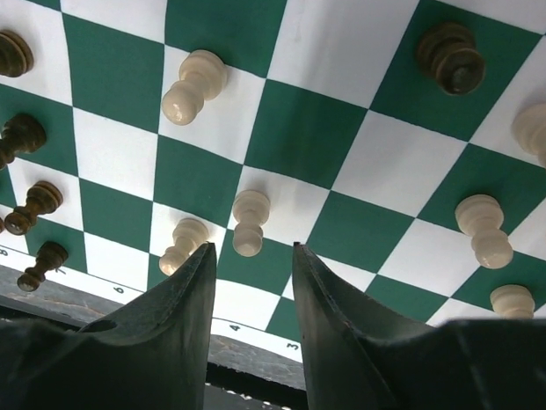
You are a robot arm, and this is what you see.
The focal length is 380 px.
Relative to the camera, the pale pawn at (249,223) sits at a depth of 155 mm.
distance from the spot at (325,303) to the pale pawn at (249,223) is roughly 73 mm
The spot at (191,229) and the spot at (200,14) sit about 92 mm from each other.
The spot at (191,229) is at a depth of 175 mm.
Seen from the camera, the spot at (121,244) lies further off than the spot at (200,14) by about 77 mm.
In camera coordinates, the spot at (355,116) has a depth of 135 mm.
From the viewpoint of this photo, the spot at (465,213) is 146 mm away.
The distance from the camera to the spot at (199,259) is 121 mm.
